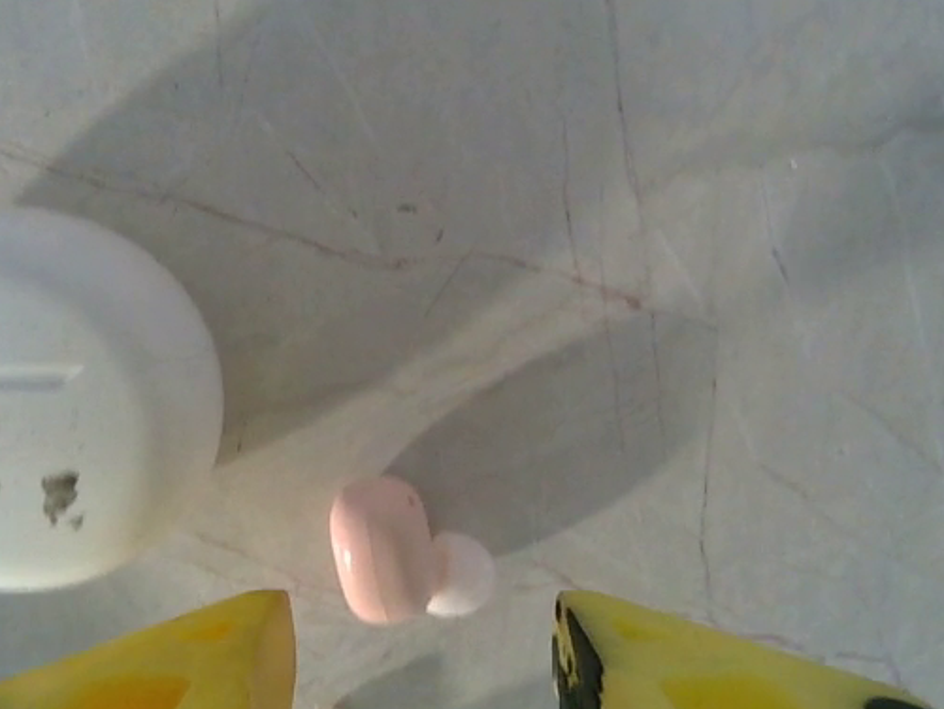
Q: If the round white case at 16,396 were pushed to the left in the image, would it end up nearer the photo's centre?
A) yes
B) no
A: B
Q: To move the round white case at 16,396 farther from the middle of the picture, which way would it have to go, left or right?
A) left
B) right
A: A
